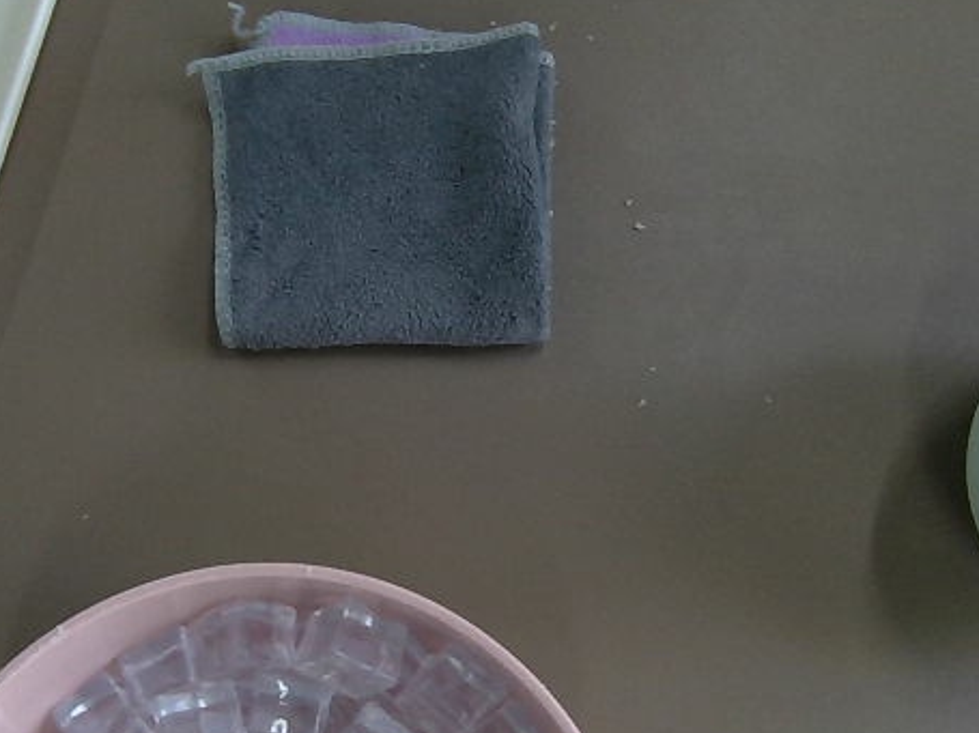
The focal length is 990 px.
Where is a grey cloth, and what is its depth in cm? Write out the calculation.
Position in the image: (384, 168)
Edge pixels: (217, 209), (549, 181)
Span in pixels = sqrt((549 - 217)**2 + (209 - 181)**2) = 333 px
True span ~ 12.5 cm
Distance from the camera = focal length * true span / span in pixels = 990 * 12.5 / 333 = 37.2 cm
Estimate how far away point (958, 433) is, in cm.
36.6
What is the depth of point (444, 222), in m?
0.370
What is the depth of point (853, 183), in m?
0.381
